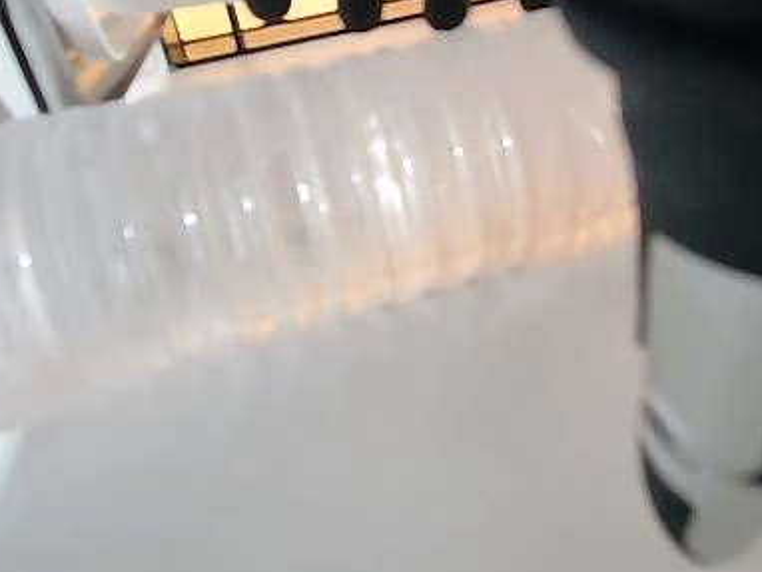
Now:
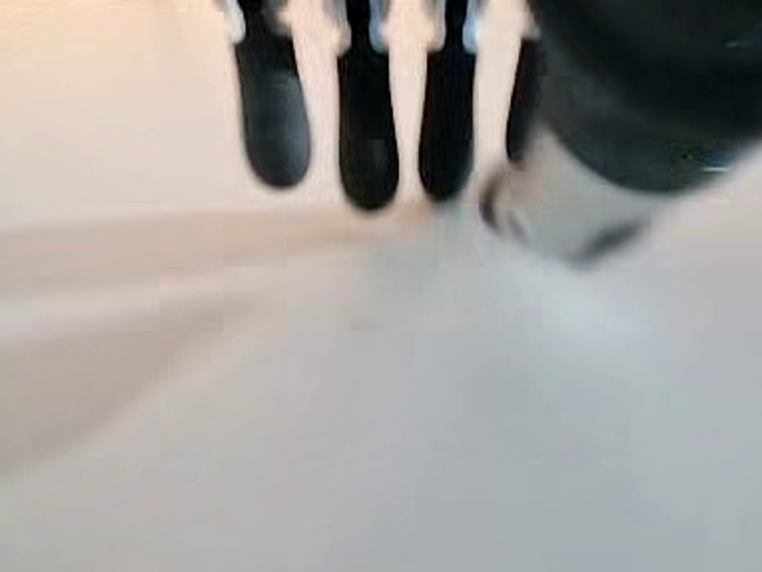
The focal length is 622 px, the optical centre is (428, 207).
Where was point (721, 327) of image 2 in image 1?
out of view
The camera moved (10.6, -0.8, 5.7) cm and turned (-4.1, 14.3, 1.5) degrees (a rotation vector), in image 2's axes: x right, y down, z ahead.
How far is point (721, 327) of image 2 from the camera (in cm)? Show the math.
Same point in image 1: out of view, so can't triangulate
Depth ≈ 12.8 cm
